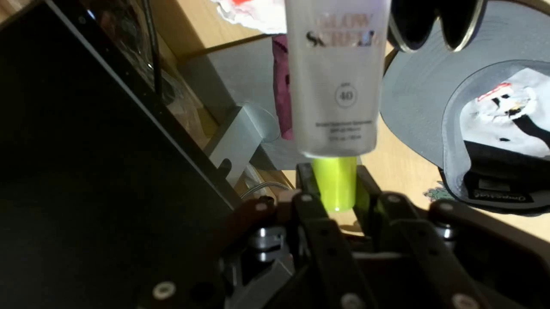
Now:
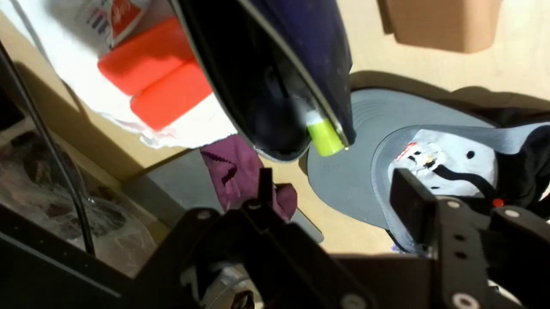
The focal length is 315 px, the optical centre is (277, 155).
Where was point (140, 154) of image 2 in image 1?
[206, 31]
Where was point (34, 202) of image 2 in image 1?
hidden
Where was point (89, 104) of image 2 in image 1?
out of view
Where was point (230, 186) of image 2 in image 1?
[294, 85]
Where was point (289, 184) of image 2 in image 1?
hidden
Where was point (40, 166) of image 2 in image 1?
[106, 16]
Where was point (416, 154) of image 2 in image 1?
[503, 97]
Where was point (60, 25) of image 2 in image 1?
out of view
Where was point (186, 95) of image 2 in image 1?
out of view
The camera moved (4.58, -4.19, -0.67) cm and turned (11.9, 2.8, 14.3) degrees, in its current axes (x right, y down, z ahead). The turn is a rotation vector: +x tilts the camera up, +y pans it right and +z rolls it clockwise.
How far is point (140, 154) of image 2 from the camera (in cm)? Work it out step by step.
Same point in image 1: (206, 31)
Lens distortion: small
With the camera's turn undone = (206, 31) rotated by (-11.9, -2.8, -14.3) degrees = (174, 122)
Shift in x = 174 - 140 = 34 px
Pixels from centre = 174 - 277 = -103 px
Depth = (focal length · move right - pixels from centre · move ahead) / shift = (315 · 4.58 - (-103) · (-0.67)) / 34 = (1442.7 - 69.01) / 34 = 1373.69 / 34 = 40.4 cm
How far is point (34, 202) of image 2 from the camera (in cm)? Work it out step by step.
Same point in image 1: hidden, so can't triangulate
Depth by eye ≈ 35.2 cm
